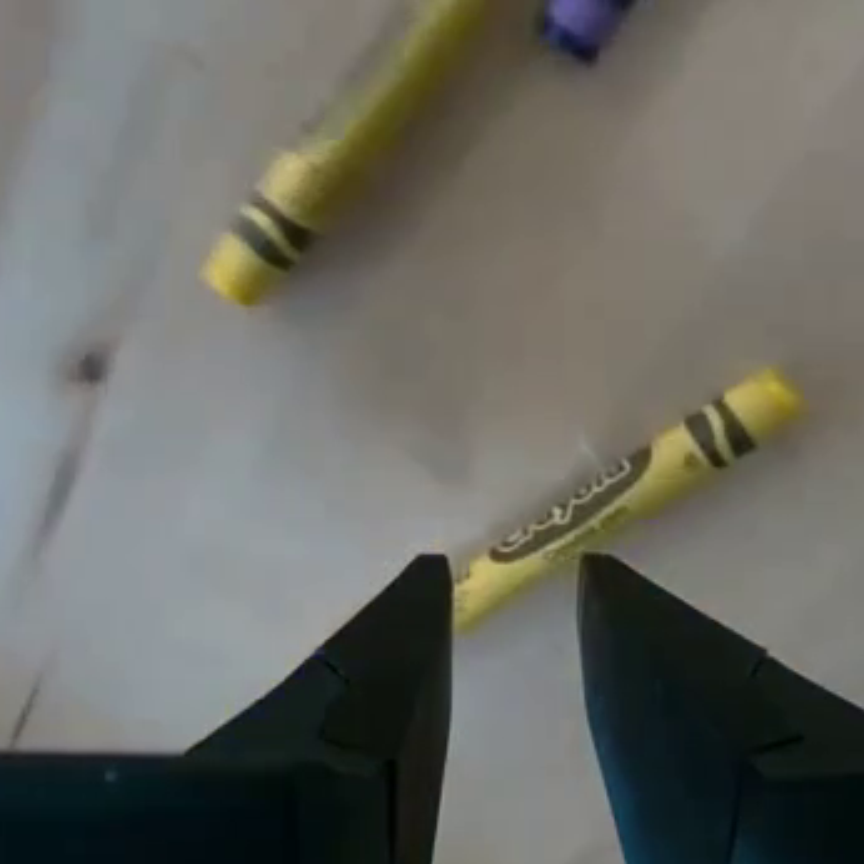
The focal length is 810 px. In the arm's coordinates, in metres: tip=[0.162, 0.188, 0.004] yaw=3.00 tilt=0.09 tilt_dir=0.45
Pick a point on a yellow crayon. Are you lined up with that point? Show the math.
Yellow crayon: pixel (720, 435)
Where the gripper would land: (524, 548)
Error right in the picture ≈ 0.027 m
Error up in the picture ≈ 0.019 m
Picture right, in the arm's axes = (cos(yaw), sin(yaw)) = (cos(3.00), sin(3.00)) = (-0.990, 0.141)
Picture up, in the arm's axes = (-sin(yaw), cos(yaw)) = (-0.141, -0.990)
Move = error right × picture right + error up × picture up = 0.027 × (-0.990, 0.141) + 0.019 × (-0.141, -0.990) = (-0.029, -0.015) m
Goal = tip + move = (0.162, 0.188) + (-0.029, -0.015) = (0.133, 0.173) m
Length of the move = √((-0.029)² + (-0.015)²) = 0.033 m
Lined up (within 0.02 m)? 0.033 ≥ 0.02, so no
